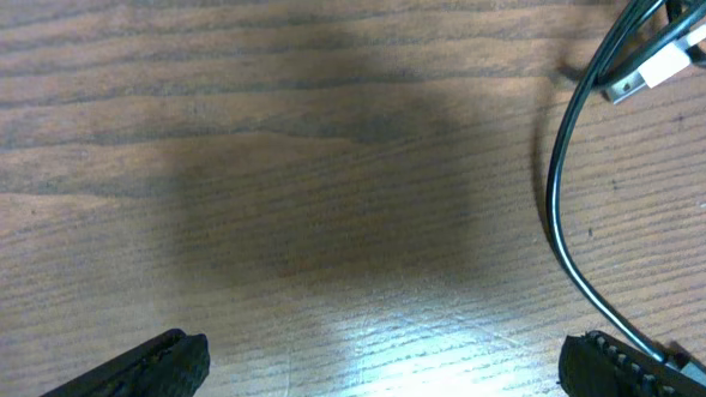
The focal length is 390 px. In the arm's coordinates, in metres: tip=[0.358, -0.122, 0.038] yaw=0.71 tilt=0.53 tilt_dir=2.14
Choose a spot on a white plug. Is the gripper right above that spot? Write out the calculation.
White plug: at (653, 73)
Where the gripper would land: (372, 315)
Gap right in the picture ~ 0.100 m
Gap up in the picture ~ 0.088 m
Picture right, in the arm's axes = (cos(yaw), sin(yaw)) = (cos(0.71), sin(0.71)) = (0.758, 0.652)
Picture up, in the arm's axes = (-sin(yaw), cos(yaw)) = (-0.652, 0.758)
Move = gap right * picture right + gap up * picture up = 0.100 * (0.758, 0.652) + 0.088 * (-0.652, 0.758) = (0.018, 0.132) m
Goal = tip + move = (0.358, -0.122) + (0.018, 0.132) = (0.376, 0.010) m
Distance to move = sqrt(0.018**2 + 0.132**2) = 0.133 m
Lined up (within 0.02 m)? 0.133 >= 0.02, so no
